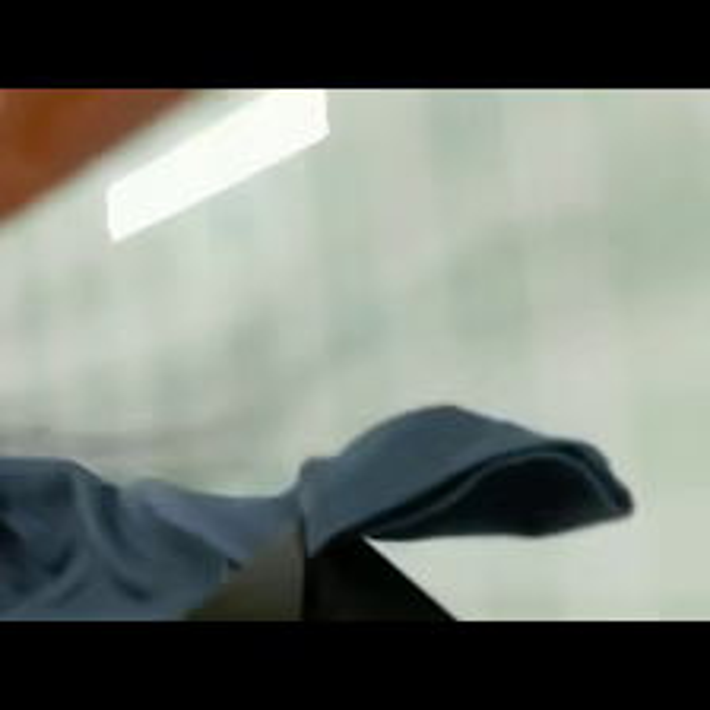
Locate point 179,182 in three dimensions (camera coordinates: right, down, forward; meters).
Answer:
(-0.086, -0.142, 0.484)

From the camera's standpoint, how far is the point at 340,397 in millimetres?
412

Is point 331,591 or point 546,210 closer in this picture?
point 331,591

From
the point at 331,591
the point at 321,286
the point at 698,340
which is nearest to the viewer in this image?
the point at 331,591

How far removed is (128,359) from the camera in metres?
0.525

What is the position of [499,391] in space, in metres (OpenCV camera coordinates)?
(0.093, -0.001, 0.354)

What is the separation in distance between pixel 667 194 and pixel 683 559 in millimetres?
153

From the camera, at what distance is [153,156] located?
0.500m

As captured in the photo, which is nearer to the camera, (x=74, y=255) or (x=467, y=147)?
(x=467, y=147)

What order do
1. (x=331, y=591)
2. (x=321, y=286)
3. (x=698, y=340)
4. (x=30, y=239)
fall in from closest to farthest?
(x=331, y=591) → (x=698, y=340) → (x=321, y=286) → (x=30, y=239)

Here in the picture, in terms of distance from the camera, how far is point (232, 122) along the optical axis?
457 mm

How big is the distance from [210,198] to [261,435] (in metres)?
0.157

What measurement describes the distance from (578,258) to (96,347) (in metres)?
0.358

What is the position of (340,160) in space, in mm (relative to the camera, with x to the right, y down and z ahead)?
(18, -131, 406)

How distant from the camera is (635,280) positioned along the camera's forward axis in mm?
312

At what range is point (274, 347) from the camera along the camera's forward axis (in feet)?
1.448

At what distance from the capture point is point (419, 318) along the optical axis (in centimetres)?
38.0

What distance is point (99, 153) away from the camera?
0.537m

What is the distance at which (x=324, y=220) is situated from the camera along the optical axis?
412 mm

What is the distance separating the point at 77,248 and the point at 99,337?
76 mm

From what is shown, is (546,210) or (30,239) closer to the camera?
(546,210)

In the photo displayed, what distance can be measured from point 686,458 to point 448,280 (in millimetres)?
136
